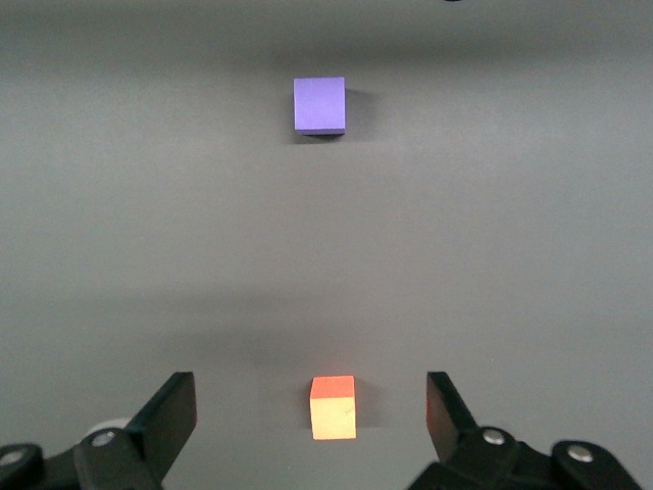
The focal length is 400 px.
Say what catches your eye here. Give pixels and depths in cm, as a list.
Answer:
- orange block (333, 405): 54.4 cm
- purple block (319, 105): 47.9 cm

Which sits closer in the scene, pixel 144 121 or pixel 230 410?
pixel 144 121

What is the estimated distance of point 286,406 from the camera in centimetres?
60.9

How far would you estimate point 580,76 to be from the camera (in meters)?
0.509

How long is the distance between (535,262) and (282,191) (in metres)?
0.369

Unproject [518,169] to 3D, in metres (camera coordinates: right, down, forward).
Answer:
(0.257, -0.104, 0.532)

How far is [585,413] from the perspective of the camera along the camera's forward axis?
58.7 centimetres

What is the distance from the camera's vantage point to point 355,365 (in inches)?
23.29

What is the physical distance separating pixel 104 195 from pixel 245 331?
28.3 cm

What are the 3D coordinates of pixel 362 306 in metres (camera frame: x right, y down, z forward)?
(0.049, 0.087, 0.575)

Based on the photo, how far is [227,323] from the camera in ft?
1.936

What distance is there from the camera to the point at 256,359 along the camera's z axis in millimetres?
598

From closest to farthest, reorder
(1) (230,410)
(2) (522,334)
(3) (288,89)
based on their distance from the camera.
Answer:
(3) (288,89) → (2) (522,334) → (1) (230,410)

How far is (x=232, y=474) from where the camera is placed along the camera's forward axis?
0.634 m

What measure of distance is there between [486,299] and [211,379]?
0.428m

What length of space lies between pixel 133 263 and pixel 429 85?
0.489 m

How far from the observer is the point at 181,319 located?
593mm

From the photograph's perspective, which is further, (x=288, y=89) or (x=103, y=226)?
(x=103, y=226)
